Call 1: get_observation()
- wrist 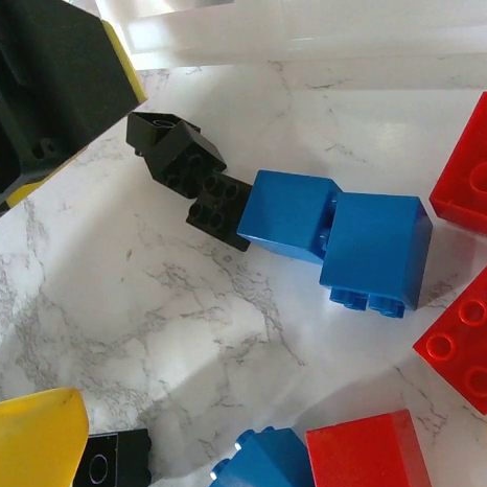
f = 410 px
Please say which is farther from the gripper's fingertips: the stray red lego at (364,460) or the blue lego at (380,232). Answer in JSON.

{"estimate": "blue lego"}

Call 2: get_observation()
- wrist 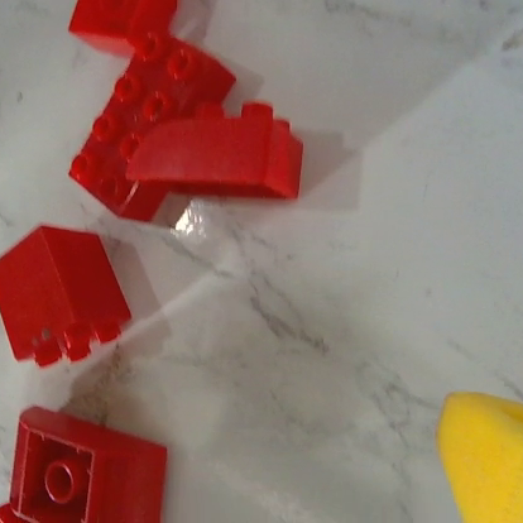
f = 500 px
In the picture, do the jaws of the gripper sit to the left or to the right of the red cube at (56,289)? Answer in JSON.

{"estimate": "right"}

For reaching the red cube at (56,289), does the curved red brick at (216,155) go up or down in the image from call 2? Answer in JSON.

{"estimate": "down"}

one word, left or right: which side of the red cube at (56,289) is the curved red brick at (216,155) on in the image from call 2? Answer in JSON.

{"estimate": "right"}

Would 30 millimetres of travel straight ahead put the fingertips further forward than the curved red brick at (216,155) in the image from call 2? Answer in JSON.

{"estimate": false}

